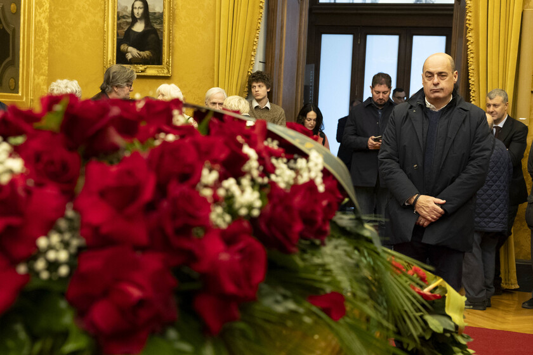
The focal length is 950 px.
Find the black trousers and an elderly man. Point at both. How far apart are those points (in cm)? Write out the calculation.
Black trousers: at (434, 257), depth ≈ 460.7 cm
Elderly man: at (434, 171), depth ≈ 458.3 cm
Gap in the image plane ≈ 41.7 cm
Depth gap = 460.7 − 458.3 = 2.4 cm
Total distance = √(gap in the image plane² + depth gap²) = √(41.7² + 2.4²) = 41.8 cm
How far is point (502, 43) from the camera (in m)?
6.682
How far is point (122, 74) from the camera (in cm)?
539.6
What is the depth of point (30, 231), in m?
2.008
